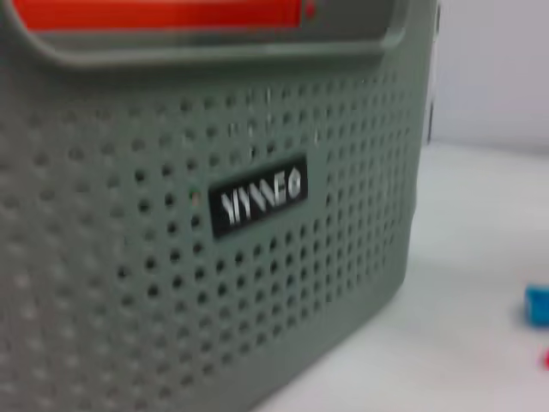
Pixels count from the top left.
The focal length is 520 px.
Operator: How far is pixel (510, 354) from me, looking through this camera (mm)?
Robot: 291 millimetres
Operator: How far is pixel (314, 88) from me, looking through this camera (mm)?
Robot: 227 millimetres
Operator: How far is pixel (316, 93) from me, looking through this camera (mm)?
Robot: 229 millimetres
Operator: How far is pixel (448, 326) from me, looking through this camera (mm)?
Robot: 318 millimetres
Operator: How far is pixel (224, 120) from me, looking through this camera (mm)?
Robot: 194 millimetres
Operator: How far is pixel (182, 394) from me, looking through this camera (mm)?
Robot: 208 millimetres
